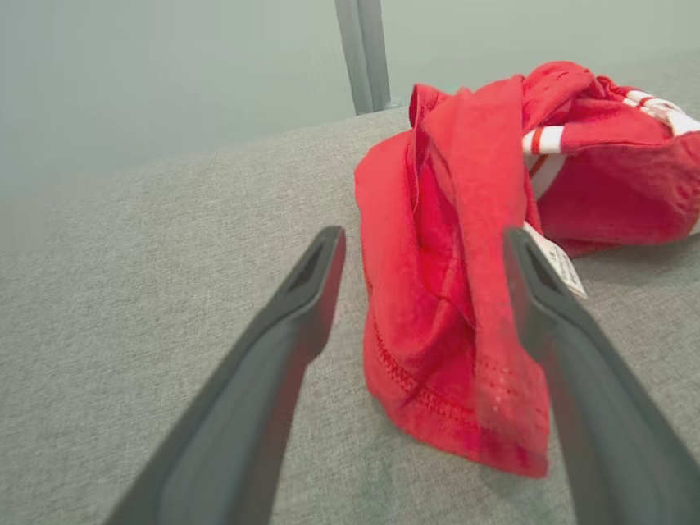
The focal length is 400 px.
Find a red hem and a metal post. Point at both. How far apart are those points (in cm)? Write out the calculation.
Red hem: at (452, 379), depth ≈ 15.6 cm
Metal post: at (358, 18), depth ≈ 62.7 cm
Difference across the image ≈ 38.7 cm
Depth difference = 62.7 − 15.6 = 47.1 cm
Total distance = √(difference across the image² + depth difference²) = √(38.7² + 47.1²) = 61.0 cm
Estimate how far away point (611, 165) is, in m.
0.162
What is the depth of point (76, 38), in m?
0.516
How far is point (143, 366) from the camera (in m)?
0.177
